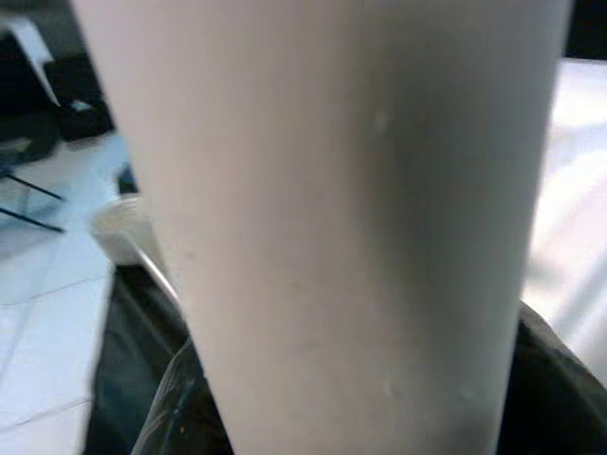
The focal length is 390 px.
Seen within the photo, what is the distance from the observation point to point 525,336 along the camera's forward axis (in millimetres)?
63

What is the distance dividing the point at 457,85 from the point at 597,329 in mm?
251

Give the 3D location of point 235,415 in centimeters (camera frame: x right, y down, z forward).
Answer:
(-1.0, 2.9, 5.7)

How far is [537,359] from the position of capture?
0.061 meters

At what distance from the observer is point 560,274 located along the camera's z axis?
10.52 inches

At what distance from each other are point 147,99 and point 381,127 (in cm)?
2.8

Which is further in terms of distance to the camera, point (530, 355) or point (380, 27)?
point (530, 355)

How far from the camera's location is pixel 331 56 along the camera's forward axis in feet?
0.122

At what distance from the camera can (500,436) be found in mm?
62

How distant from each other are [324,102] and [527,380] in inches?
2.17

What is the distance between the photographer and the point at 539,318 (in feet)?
0.227

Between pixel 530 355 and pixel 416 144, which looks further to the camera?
pixel 530 355

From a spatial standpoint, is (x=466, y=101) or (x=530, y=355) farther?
(x=530, y=355)

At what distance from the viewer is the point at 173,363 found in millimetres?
63

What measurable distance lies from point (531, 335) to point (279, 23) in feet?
0.201

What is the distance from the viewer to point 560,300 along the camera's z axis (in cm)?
24.9

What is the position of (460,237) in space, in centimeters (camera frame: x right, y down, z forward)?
(1.9, 0.2, 4.7)

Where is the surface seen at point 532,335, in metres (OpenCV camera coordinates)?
(0.038, 0.019, 0.063)

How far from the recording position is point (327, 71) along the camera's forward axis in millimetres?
38
